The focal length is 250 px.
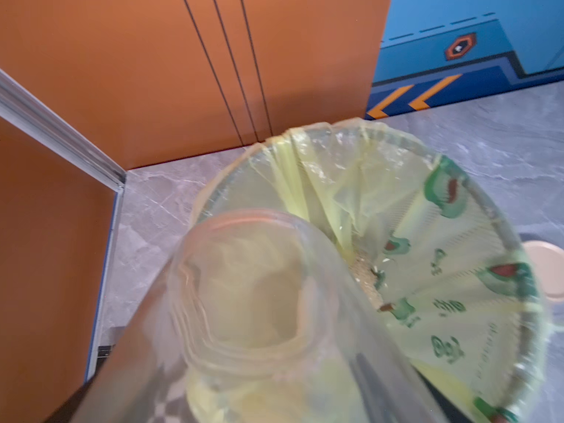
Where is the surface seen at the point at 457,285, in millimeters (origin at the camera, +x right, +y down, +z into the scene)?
(138, 55, 213)

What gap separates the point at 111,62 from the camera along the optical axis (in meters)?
0.365

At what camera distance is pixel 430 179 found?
0.209m

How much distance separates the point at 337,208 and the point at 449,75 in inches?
16.26

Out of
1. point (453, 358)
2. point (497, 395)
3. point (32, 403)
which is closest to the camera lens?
point (497, 395)

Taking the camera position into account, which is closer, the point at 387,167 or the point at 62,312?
the point at 387,167

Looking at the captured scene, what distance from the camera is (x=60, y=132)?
1.445 ft

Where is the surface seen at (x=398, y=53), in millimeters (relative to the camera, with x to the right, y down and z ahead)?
(195, -252, 443)

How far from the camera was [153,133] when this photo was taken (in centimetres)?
51.0

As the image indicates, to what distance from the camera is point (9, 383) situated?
1.081 feet

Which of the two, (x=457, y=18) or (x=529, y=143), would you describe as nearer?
(x=457, y=18)

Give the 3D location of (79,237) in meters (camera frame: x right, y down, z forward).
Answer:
(-0.422, 0.051, 0.475)

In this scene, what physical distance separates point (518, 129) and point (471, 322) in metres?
0.467

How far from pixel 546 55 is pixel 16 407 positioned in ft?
3.427

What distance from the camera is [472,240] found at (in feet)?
0.648

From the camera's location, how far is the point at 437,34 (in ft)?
1.401

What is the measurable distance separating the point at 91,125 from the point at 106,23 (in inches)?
8.64

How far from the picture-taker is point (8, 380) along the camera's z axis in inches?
12.94

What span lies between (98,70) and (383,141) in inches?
17.38

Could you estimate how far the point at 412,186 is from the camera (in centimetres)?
22.3

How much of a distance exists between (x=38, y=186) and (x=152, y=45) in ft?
1.046

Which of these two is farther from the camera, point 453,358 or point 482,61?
point 482,61

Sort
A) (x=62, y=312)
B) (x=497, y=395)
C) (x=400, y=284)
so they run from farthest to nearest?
(x=62, y=312), (x=400, y=284), (x=497, y=395)
